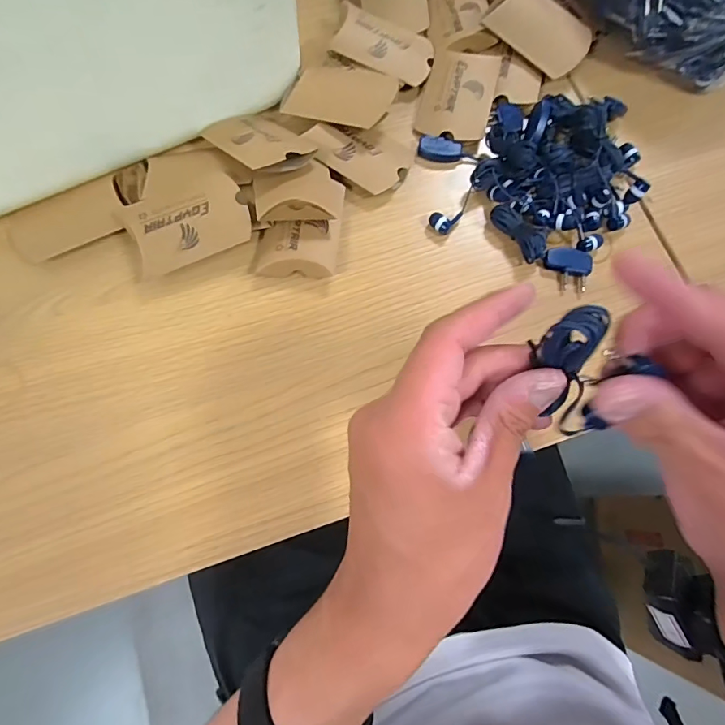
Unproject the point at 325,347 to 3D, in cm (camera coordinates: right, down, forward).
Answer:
(-2.6, -1.1, 32.5)

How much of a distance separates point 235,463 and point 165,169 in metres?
0.23

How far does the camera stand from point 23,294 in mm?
338

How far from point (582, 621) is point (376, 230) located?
40.2cm

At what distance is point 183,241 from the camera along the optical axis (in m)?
0.32

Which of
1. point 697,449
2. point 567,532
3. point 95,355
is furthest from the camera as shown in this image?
point 567,532

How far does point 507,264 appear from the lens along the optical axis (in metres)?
0.35

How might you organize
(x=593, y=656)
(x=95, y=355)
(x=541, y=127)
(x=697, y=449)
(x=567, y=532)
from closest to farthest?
(x=697, y=449) < (x=95, y=355) < (x=541, y=127) < (x=593, y=656) < (x=567, y=532)

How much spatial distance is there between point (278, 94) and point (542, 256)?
0.806 feet

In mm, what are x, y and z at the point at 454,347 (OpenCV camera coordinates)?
(35, -6, 171)

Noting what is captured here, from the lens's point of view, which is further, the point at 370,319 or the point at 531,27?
the point at 531,27

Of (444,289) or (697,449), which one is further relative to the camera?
(444,289)

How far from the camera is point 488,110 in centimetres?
38.0

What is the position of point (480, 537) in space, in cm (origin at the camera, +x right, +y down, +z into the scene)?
(4.4, 6.6, 16.7)

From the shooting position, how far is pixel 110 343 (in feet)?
1.07

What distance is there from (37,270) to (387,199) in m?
0.27

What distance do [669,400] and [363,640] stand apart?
149mm

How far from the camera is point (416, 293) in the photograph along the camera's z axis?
339 millimetres

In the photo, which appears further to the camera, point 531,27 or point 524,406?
point 531,27

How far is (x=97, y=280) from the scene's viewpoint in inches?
13.35

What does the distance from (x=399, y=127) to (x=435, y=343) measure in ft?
0.94

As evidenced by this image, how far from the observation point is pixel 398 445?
0.16 m

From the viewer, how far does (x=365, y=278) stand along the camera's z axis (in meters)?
0.34
